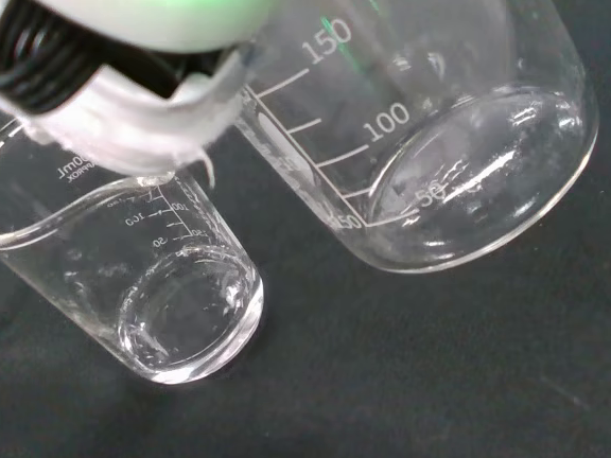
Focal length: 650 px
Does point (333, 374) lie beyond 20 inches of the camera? Nope
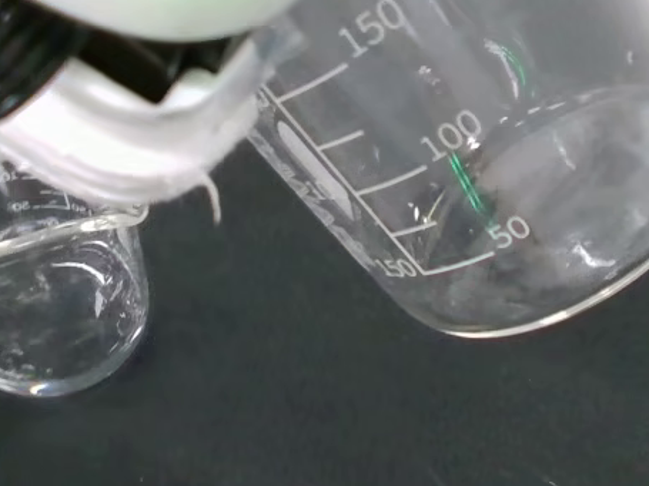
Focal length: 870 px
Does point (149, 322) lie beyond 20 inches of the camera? Nope
